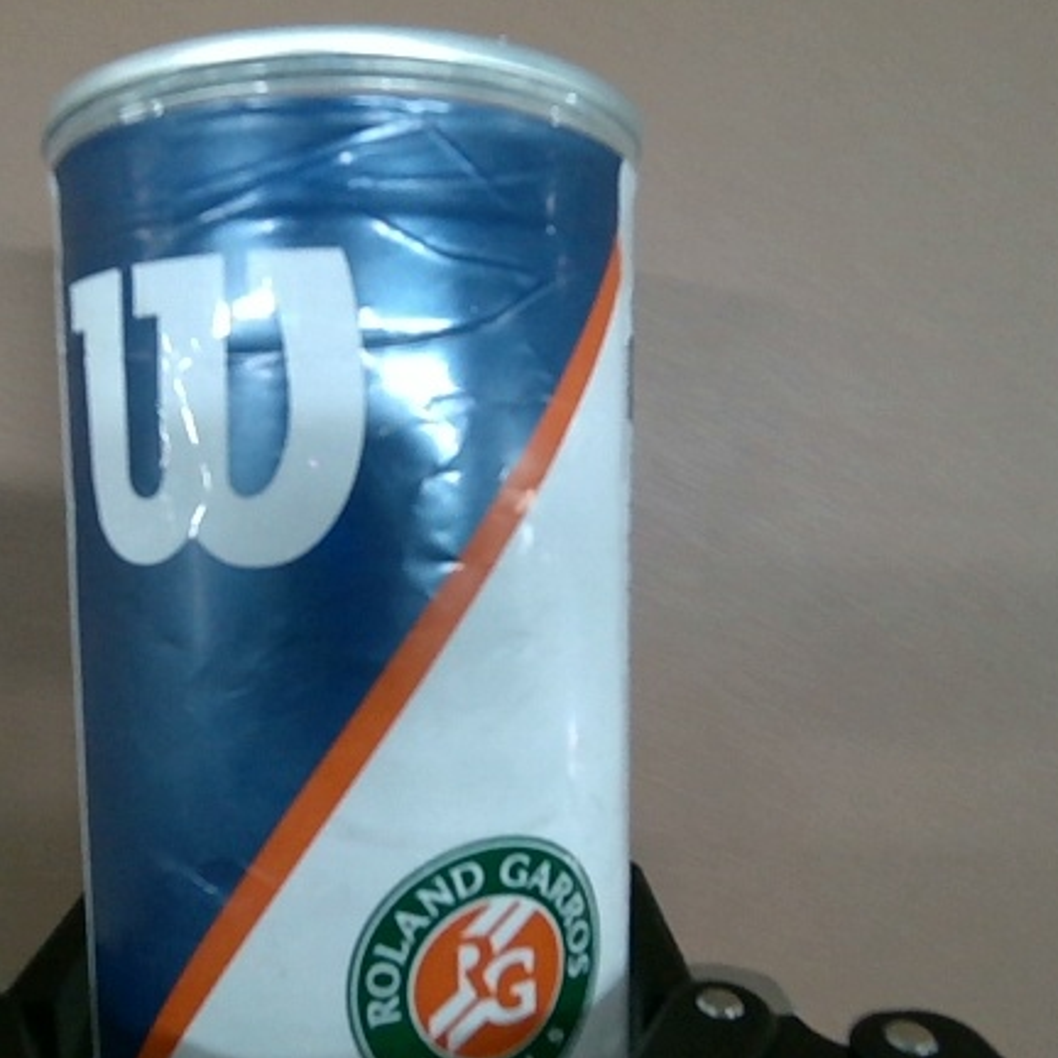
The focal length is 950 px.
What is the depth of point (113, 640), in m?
0.099
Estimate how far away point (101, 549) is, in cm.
9.9
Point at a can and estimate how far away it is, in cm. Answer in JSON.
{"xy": [344, 581], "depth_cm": 8.9}
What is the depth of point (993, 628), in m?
0.181
